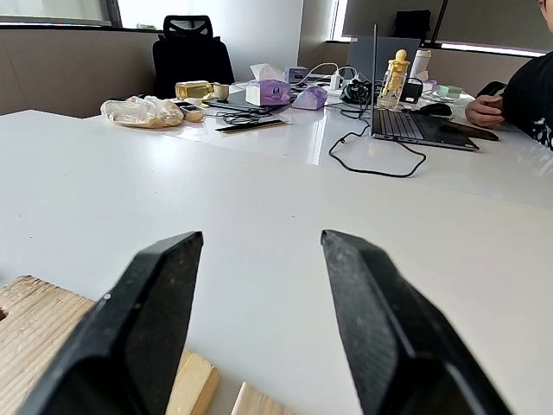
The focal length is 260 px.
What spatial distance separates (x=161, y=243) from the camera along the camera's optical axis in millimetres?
85

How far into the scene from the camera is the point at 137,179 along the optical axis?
1.336ft

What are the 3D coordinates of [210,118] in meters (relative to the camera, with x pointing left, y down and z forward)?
(0.168, -0.287, 0.722)

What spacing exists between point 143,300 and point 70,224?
0.323 metres

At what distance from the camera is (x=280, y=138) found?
0.611m

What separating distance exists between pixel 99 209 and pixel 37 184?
0.134 m

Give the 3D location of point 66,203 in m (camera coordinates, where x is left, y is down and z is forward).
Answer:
(0.268, -0.025, 0.343)

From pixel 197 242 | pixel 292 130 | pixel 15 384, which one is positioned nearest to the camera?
pixel 197 242

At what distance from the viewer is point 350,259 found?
2.98 inches

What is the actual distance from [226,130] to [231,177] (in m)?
0.265

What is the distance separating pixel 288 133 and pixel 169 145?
279mm

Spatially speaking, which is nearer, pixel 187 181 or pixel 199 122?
pixel 187 181

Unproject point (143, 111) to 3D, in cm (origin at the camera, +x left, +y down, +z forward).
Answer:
(30.5, -26.4, 62.4)

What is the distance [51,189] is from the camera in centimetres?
37.0

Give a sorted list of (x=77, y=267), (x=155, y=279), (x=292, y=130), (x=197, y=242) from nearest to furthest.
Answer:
(x=155, y=279) < (x=197, y=242) < (x=77, y=267) < (x=292, y=130)

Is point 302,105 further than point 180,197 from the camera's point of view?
Yes

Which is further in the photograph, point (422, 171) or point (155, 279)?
point (422, 171)

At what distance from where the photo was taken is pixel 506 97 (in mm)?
810

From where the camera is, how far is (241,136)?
611mm

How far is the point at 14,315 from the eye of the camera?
17.9 cm

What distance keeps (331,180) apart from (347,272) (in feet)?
1.228

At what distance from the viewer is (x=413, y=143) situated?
24.50 inches

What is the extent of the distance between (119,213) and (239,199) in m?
0.153
